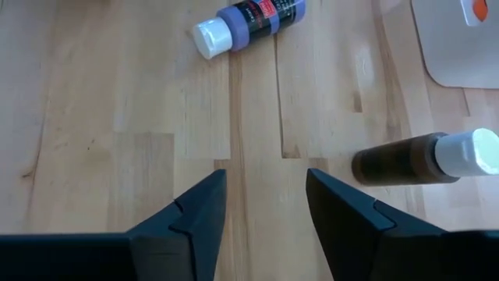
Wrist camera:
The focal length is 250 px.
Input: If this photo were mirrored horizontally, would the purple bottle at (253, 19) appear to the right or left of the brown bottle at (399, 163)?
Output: right
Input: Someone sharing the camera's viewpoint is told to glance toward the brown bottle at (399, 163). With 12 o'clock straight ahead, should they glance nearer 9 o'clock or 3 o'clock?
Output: 3 o'clock
